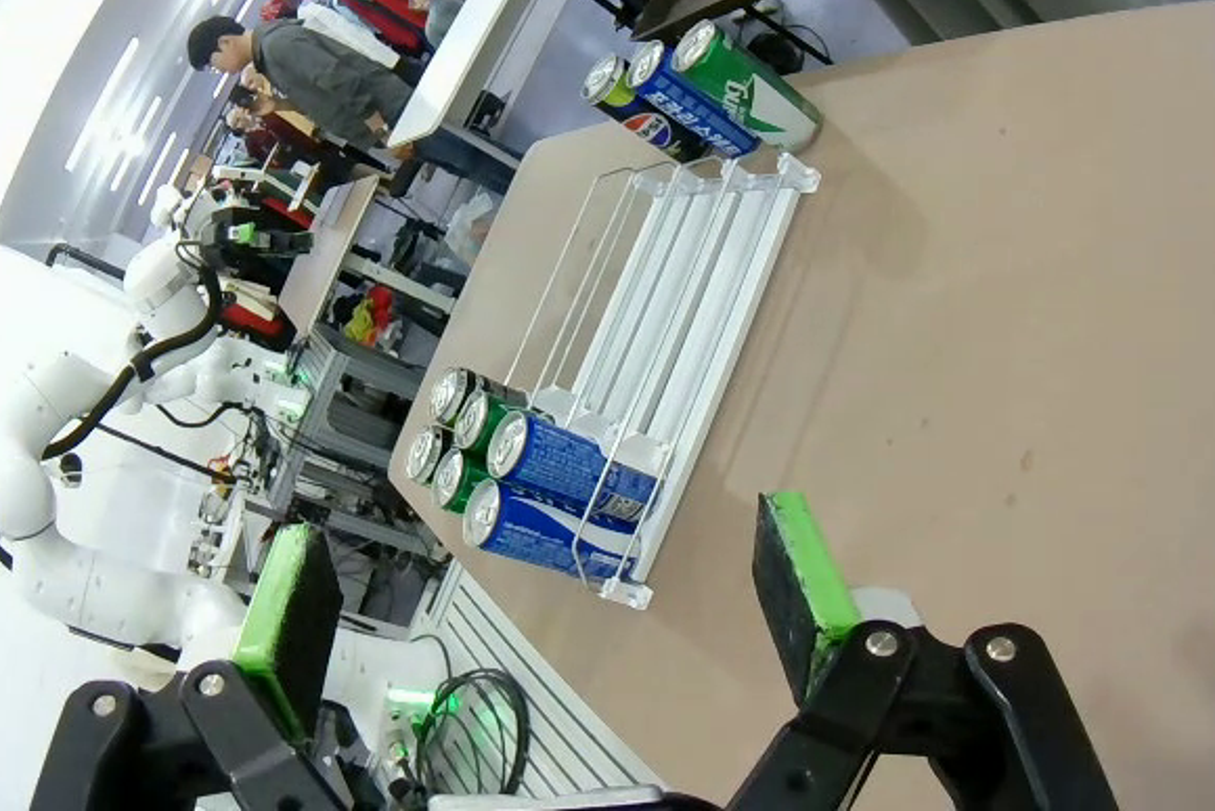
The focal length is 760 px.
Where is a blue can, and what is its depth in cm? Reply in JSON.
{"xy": [667, 89], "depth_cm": 64.3}
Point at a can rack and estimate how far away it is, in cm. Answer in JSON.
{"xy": [686, 239], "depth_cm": 71.2}
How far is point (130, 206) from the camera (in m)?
4.251
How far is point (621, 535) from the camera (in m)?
0.580
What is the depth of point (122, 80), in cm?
375.4
